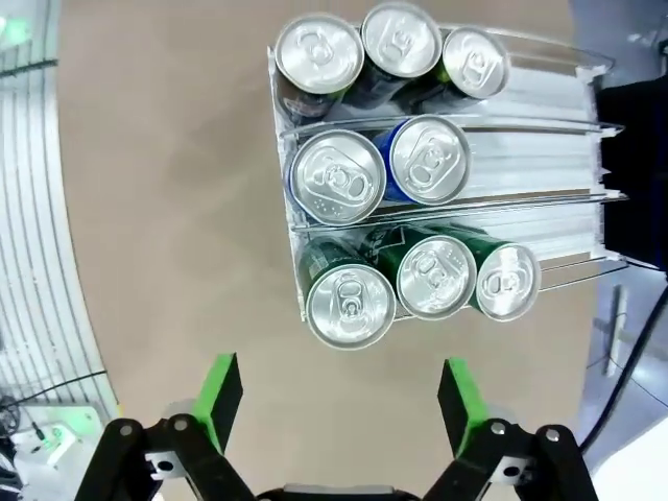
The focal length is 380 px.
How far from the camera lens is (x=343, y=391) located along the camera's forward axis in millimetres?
379

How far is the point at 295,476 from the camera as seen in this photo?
39.5 centimetres

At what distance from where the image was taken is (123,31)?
0.276 m

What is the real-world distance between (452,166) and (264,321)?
0.754ft

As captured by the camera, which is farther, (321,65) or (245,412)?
(245,412)

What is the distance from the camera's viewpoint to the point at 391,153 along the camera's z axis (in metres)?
0.195

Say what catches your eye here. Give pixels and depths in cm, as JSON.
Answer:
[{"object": "blue lane", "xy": [428, 159], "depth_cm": 20.0}, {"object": "black-and-silver lane", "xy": [564, 96], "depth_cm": 34.2}, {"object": "green lane", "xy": [350, 305], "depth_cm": 21.1}]

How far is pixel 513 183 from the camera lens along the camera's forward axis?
35.4 centimetres

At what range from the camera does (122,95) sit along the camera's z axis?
0.291 metres

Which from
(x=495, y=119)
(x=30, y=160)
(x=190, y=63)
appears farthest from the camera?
(x=30, y=160)

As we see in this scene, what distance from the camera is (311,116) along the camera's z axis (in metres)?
0.269

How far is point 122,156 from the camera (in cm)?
30.4

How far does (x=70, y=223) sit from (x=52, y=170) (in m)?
0.187

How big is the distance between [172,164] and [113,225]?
0.276 feet

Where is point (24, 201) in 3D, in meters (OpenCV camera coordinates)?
(-0.448, -0.086, 0.408)

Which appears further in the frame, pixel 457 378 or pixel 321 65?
pixel 321 65

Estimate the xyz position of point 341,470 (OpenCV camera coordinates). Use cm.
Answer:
(1.1, 25.0, 40.1)

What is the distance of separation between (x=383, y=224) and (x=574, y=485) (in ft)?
0.945
